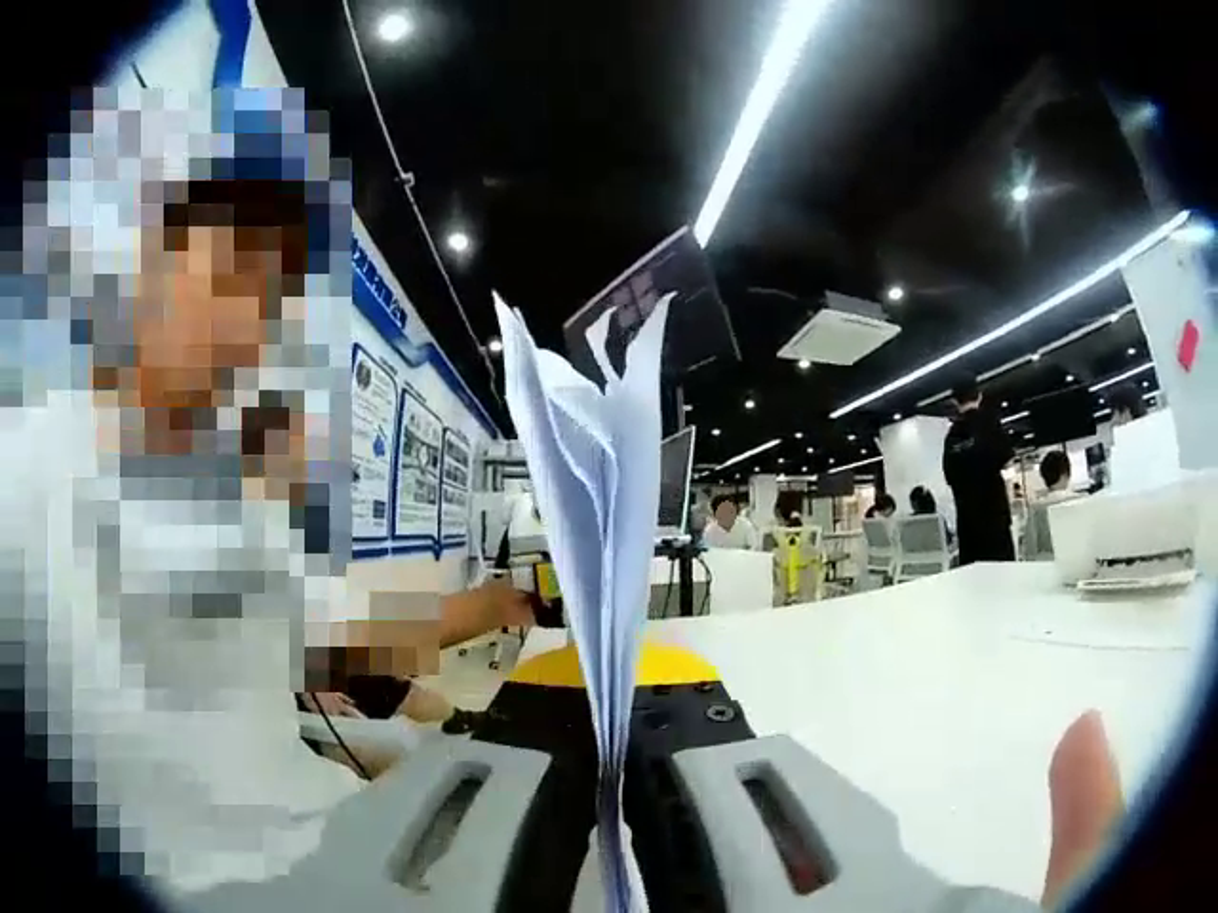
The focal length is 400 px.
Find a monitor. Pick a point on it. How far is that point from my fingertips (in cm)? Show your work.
Where the fingertips would meet: pixel (644, 624), depth ≈ 12.8 cm
Monitor: pixel (678, 447), depth ≈ 93.2 cm
Ahead = object depth - fingertip depth = 93.2 - 12.8 = 80.4 cm
Right of the fingertips ≈ 14.7 cm
Down from the fingertips ≈ -8.8 cm
Straight-line distance = sqrt(ahead^2 + right^2 + down^2) = sqrt(80.4^2 + 14.7^2 + (-8.8)^2) = 82.2 cm
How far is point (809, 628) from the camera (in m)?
0.520
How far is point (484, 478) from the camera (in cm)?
512.5
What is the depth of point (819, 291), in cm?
286.1
